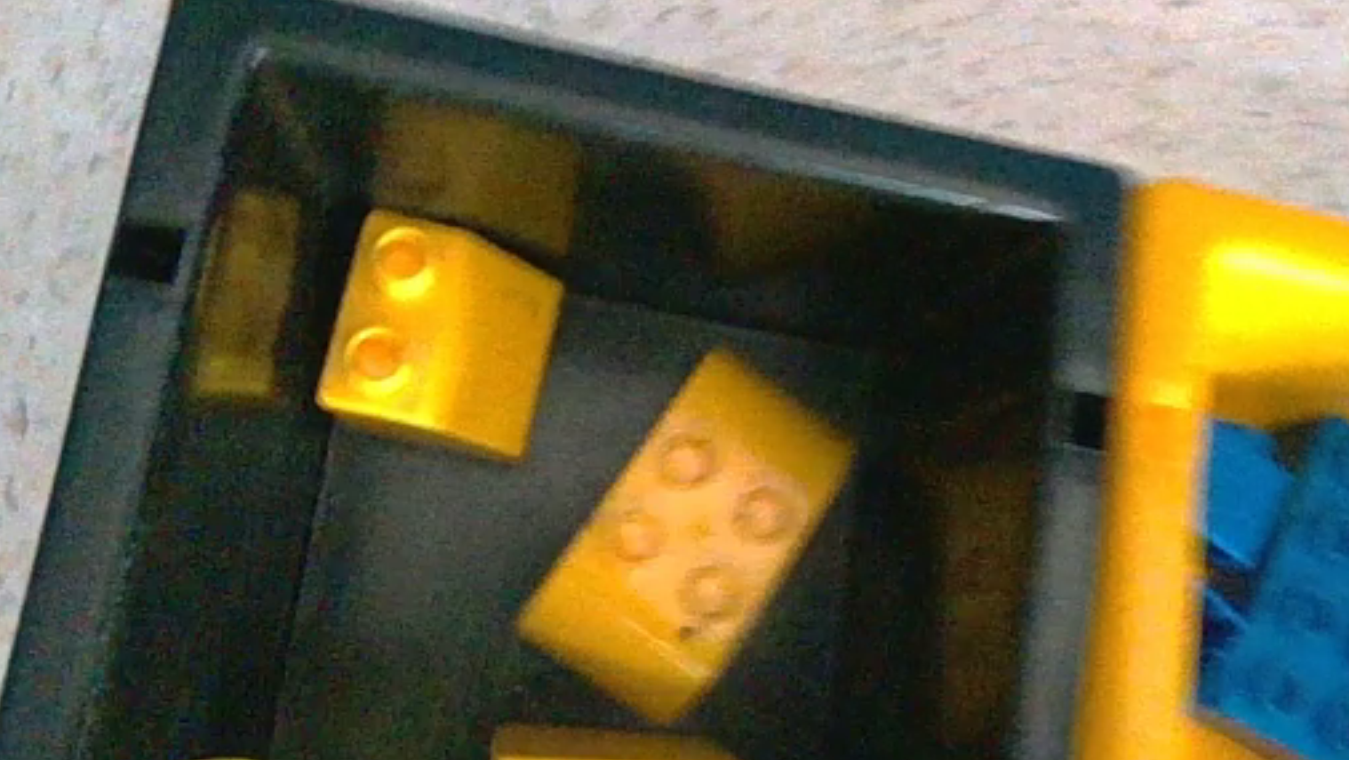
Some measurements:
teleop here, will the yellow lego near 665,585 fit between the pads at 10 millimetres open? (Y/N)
N.
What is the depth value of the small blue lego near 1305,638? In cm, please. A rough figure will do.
19
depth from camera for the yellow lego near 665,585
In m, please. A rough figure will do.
0.17
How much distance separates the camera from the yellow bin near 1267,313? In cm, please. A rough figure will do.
15
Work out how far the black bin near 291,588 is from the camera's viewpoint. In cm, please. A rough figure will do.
17
